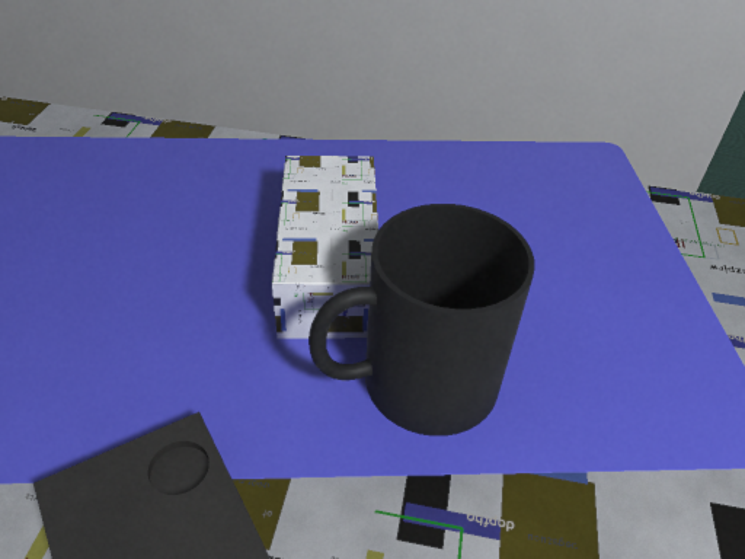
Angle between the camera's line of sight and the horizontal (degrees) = 44
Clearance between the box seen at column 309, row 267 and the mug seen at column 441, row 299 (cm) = 0.4
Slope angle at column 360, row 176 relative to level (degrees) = 0
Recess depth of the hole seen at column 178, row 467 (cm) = 0.6
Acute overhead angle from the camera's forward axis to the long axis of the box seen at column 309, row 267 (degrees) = 4
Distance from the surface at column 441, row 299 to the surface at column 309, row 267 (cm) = 9.0
